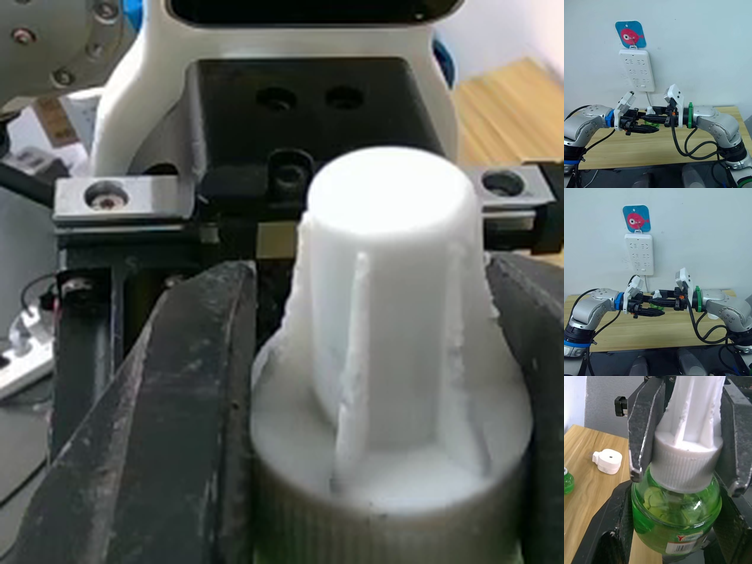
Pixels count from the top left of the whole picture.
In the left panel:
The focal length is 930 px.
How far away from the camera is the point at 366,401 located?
75mm

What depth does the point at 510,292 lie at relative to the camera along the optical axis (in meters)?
0.088

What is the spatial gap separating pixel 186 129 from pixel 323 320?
7.4cm

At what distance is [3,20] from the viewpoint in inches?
8.19

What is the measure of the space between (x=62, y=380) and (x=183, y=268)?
2.3cm

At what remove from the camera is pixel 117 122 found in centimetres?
15.6

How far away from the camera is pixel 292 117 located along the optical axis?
0.137m

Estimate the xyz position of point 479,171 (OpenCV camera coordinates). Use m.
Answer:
(0.032, -0.018, 0.148)

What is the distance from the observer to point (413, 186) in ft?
0.247

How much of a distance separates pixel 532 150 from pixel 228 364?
1.653 ft

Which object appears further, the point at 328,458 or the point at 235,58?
the point at 235,58

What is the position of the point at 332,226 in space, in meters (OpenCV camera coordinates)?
(0.004, -0.004, 0.072)

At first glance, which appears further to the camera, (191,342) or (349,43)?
(349,43)

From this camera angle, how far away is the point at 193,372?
75mm

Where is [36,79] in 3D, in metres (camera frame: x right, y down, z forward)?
(-0.061, -0.050, 0.225)

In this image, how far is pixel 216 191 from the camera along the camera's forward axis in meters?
0.128

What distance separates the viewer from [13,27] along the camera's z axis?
21.0cm

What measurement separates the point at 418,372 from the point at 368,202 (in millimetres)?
14

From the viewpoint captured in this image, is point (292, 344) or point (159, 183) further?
point (159, 183)
